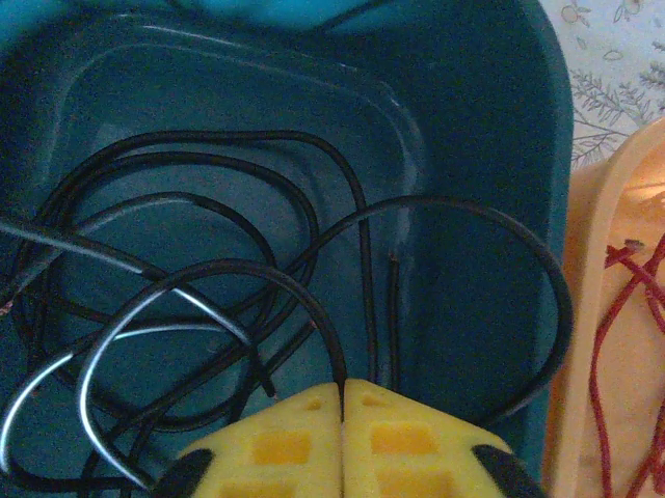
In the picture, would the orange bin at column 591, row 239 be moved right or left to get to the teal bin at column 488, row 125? left
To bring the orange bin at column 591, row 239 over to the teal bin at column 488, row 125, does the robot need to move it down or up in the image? up
